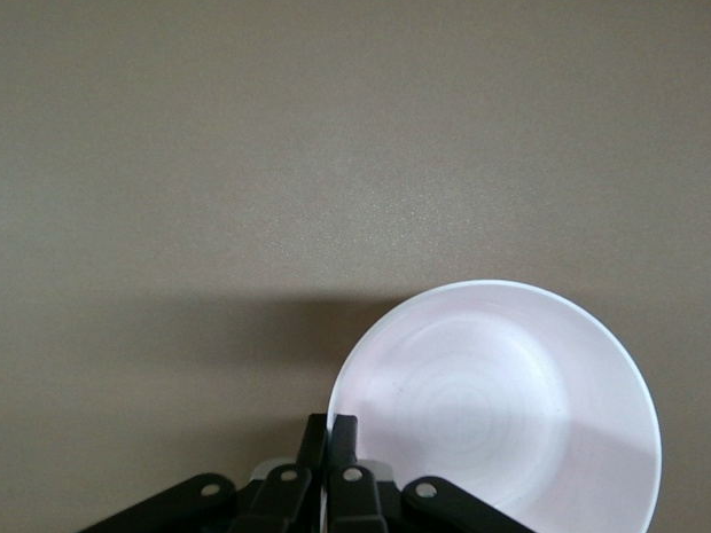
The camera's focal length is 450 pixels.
the surface at <159, 383> depth (centimeters): 20.0
range to the surface at <465, 220> (centimeters): 19.6
distance between the surface at <312, 175> and the surface at <159, 330> (centimeters): 9.7
lens-to-surface at <548, 423> distance (centimeters): 19.0
the surface at <579, 296> depth value (centimeters): 19.6
the surface at <103, 115> distance to camera (centimeters): 19.8
